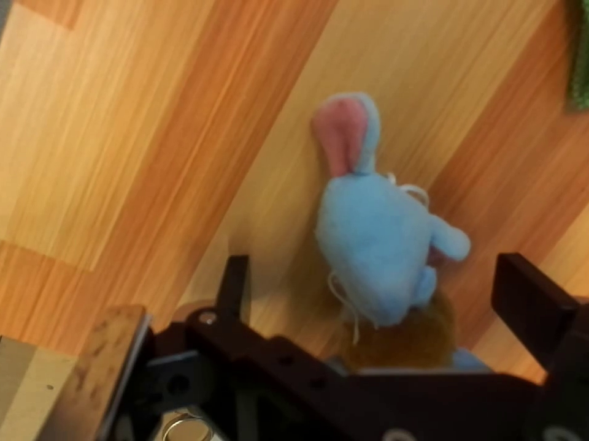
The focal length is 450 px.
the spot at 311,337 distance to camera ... 0.176 m.
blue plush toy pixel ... 374,238
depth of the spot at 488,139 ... 0.151 m.
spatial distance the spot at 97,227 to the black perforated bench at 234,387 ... No black perforated bench visible.
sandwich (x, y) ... Not found.
